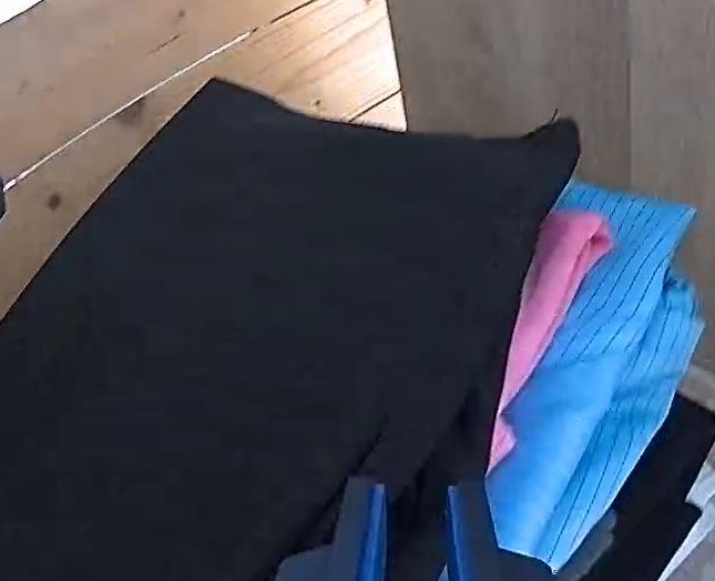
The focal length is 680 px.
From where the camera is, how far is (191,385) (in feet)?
0.65

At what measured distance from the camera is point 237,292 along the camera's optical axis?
21.9 cm

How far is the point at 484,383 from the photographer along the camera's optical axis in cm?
17.4

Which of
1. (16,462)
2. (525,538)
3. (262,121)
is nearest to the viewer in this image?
(525,538)

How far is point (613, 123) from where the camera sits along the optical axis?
31.5 cm

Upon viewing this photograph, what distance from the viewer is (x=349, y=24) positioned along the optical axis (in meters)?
0.47

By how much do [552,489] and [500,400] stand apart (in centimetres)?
2.9

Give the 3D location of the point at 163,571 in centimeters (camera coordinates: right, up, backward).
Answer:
(-5.1, -7.1, -15.9)

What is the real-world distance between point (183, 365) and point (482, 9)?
0.25m

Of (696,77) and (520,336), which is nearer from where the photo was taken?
(520,336)

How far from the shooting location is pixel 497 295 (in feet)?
0.60

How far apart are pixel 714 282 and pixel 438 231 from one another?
18.2 cm

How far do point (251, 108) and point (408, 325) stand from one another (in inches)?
6.86

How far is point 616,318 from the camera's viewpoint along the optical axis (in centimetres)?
19.7

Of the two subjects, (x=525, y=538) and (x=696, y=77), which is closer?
(x=525, y=538)

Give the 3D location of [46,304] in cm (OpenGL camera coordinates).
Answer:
(-13.3, -0.5, -27.0)

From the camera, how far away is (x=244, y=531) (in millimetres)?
156

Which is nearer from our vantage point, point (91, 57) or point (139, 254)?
point (139, 254)

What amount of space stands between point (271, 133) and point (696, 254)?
211mm

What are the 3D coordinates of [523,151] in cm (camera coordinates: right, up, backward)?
(5.5, 4.7, -22.2)

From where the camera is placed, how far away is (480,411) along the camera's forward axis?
17.1cm

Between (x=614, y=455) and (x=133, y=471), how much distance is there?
14.3 cm

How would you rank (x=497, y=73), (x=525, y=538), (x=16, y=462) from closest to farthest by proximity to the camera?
1. (x=525, y=538)
2. (x=16, y=462)
3. (x=497, y=73)
